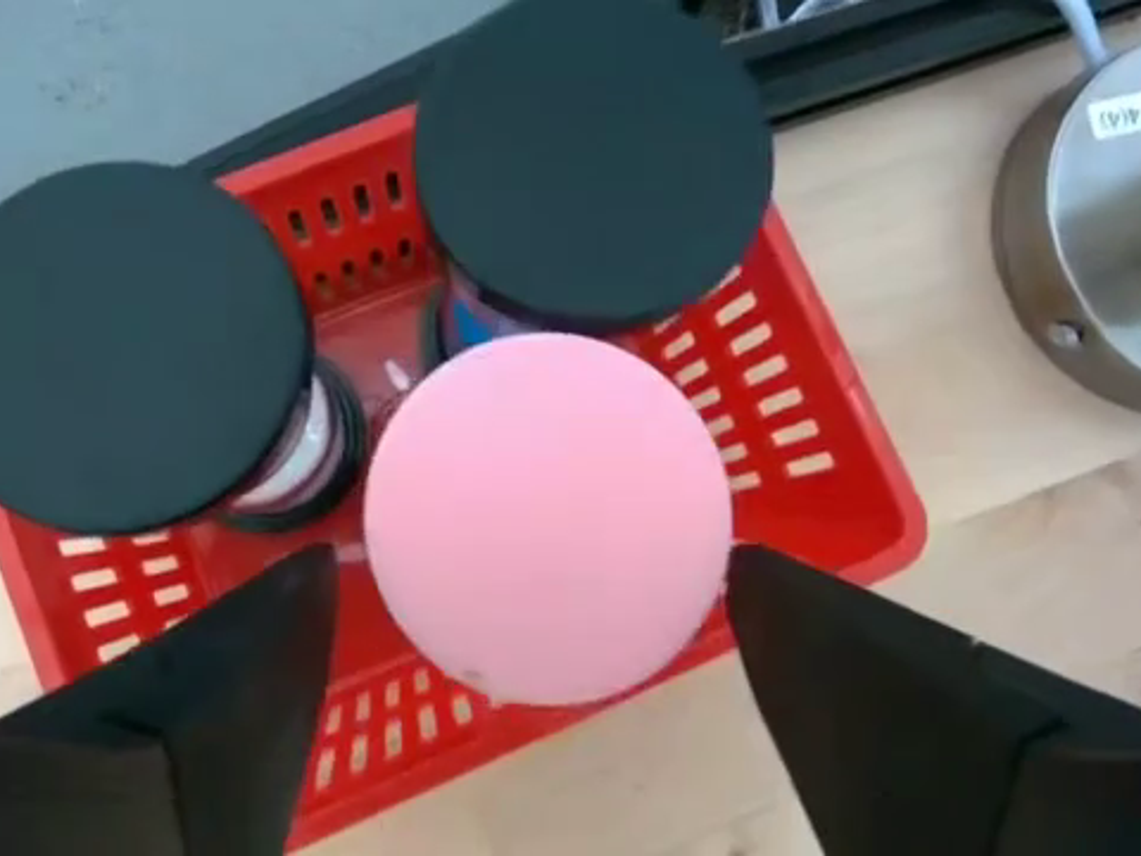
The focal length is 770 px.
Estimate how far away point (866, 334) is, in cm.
20.0
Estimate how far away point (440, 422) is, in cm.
9.2
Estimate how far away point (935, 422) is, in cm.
19.8
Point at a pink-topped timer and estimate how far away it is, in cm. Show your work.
Location: (550, 510)
Edge pixels: (417, 389), (681, 653)
Span in the image = √((681 − 417)² + (653 − 389)²) = 373 px
Real span ≈ 4.3 cm
Distance = focal length × real span / span in the image = 770 × 4.3 / 373 = 8.9 cm
